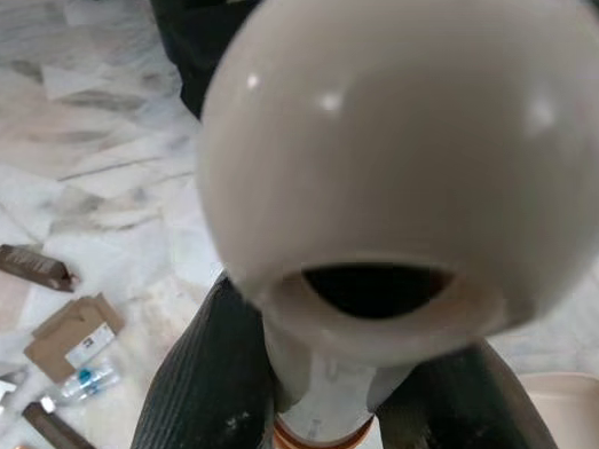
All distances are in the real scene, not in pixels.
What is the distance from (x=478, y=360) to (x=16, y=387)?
0.947 m

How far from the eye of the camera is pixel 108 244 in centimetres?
103.3

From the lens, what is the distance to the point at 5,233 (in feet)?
3.448

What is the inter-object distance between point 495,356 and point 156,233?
41.31 inches

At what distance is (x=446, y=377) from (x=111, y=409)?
85.7 centimetres

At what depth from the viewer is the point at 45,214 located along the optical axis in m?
1.091

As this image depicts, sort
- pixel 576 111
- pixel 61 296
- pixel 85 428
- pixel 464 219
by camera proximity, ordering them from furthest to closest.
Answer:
pixel 61 296, pixel 85 428, pixel 576 111, pixel 464 219

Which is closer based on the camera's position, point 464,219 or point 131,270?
point 464,219

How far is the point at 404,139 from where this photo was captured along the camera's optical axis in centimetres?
4.2

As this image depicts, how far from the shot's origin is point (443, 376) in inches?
2.54

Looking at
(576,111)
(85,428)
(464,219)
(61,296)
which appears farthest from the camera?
(61,296)

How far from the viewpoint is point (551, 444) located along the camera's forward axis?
0.203ft

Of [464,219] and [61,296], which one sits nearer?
[464,219]

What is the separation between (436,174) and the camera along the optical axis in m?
0.043

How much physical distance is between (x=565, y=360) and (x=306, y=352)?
986 millimetres

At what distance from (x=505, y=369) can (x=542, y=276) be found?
22 mm

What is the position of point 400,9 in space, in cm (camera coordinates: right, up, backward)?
(0.9, 2.0, -4.4)

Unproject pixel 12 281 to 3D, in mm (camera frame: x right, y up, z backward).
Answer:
(-613, -121, -963)

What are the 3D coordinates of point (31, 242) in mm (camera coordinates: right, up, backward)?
(-610, -40, -1033)

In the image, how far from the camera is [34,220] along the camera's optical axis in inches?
42.49

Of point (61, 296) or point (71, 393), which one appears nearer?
point (71, 393)

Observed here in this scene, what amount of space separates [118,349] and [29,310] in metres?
0.221

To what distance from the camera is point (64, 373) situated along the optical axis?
80.3 cm
